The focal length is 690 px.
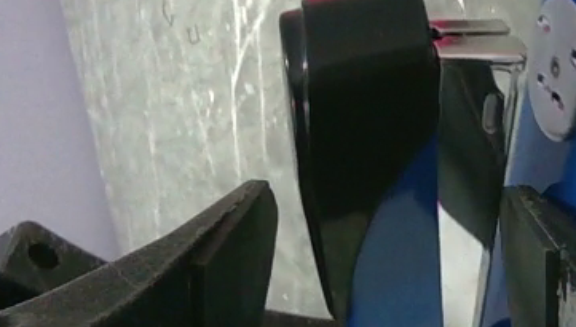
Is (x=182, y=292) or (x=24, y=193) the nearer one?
(x=182, y=292)

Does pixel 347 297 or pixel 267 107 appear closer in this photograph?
pixel 347 297

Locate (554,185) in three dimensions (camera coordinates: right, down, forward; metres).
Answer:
(0.050, 0.004, 0.125)

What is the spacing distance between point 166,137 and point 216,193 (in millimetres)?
71

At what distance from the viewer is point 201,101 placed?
0.363 metres

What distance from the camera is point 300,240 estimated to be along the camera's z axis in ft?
0.984

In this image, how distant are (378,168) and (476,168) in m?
0.027

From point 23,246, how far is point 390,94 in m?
0.103

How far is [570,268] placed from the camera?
8.9 cm

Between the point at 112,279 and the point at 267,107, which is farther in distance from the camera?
the point at 267,107

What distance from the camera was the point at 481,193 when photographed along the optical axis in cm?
14.2

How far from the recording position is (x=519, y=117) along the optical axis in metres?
0.132

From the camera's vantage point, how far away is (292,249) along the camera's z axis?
1.013ft

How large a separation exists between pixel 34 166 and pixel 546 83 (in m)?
0.576

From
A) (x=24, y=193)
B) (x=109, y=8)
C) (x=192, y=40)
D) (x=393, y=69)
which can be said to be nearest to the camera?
(x=393, y=69)

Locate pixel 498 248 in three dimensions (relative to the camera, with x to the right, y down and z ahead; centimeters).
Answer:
(4.5, 1.8, 14.3)

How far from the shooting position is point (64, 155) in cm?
64.5

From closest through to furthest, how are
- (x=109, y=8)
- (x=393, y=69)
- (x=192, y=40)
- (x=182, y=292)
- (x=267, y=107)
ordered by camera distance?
(x=182, y=292) < (x=393, y=69) < (x=267, y=107) < (x=192, y=40) < (x=109, y=8)

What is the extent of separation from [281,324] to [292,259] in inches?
5.04

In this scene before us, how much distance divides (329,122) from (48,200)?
0.563 meters

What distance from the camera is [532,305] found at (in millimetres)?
103

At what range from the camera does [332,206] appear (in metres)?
0.129

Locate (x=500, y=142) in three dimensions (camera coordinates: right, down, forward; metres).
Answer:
(0.044, -0.004, 0.137)
